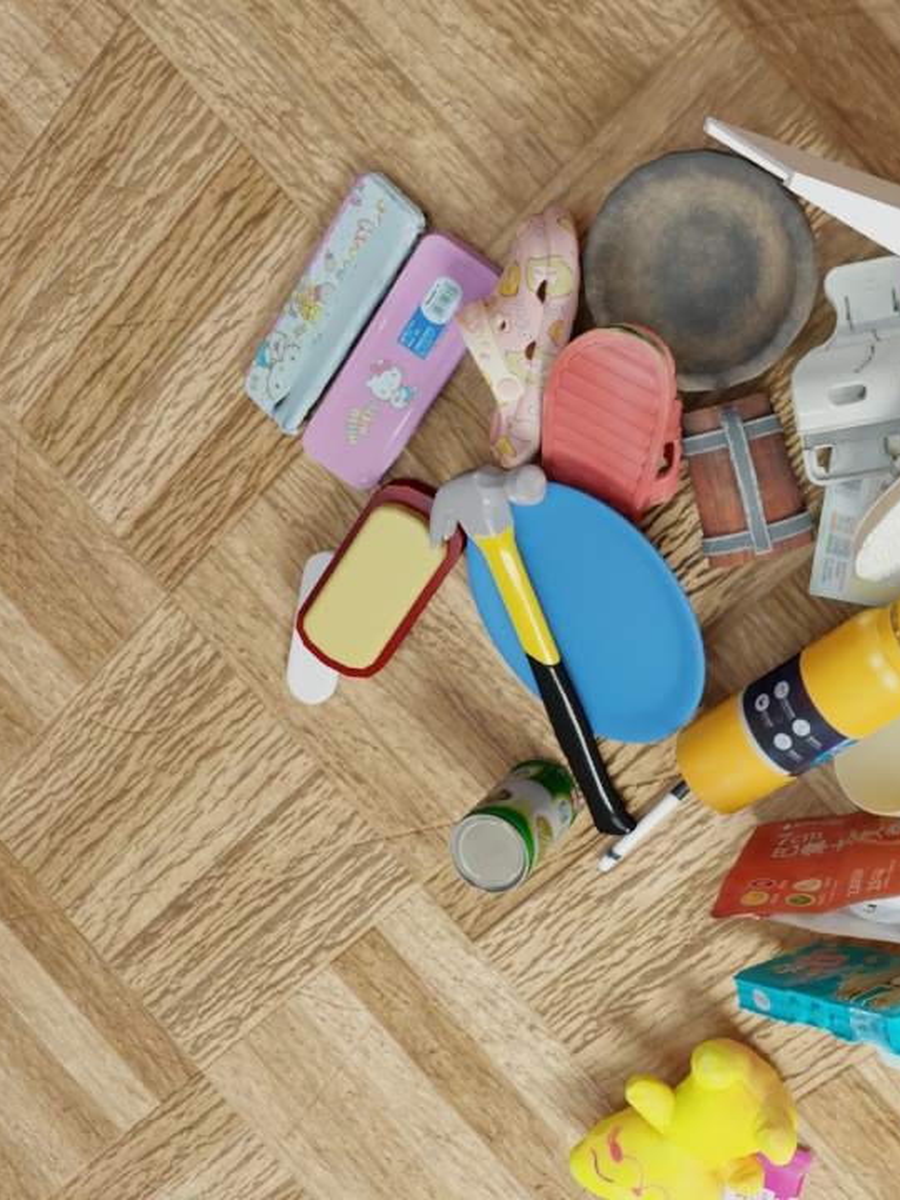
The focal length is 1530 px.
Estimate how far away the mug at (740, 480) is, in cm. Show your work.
Edges: (723, 403), (766, 558)
True size parallel to the image plane ≈ 11.3 cm
Size in the image = √((766 − 723)² + (558 − 403)²) = 161 px
Depth = focal length × true size / size in the image = 1530 × 11.3 / 161 = 107.4 cm
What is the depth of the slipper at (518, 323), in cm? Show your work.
Edges: (568, 211), (498, 462)
True size parallel to the image plane ≈ 18.9 cm
Size in the image = √((568 − 498)² + (462 − 211)²) = 261 px
Depth = focal length × true size / size in the image = 1530 × 18.9 / 261 = 110.8 cm
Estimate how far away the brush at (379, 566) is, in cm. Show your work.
Edges: (435, 489), (320, 661)
True size parallel to the image plane ≈ 16.6 cm
Size in the image = √((435 − 320)² + (661 − 489)²) = 207 px
Depth = focal length × true size / size in the image = 1530 × 16.6 / 207 = 122.7 cm
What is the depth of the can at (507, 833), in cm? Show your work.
Edges: (567, 771), (462, 879)
True size parallel to the image plane ≈ 11.8 cm
Size in the image = √((567 − 462)² + (879 − 771)²) = 151 px
Depth = focal length × true size / size in the image = 1530 × 11.8 / 151 = 119.6 cm
